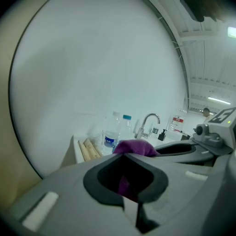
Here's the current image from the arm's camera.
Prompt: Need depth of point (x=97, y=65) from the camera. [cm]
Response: I'd say 32.0 centimeters.

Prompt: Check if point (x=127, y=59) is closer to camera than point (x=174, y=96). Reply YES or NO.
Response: YES

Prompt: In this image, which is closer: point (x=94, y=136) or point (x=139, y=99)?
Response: Point (x=94, y=136) is closer to the camera.

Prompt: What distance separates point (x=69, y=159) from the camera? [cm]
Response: It's roughly 34.3 centimeters from the lens.

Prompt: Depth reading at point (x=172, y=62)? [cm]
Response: Looks like 82.7 centimeters.

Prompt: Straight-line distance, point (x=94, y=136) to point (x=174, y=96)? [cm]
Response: Roughly 152.7 centimeters in a straight line.

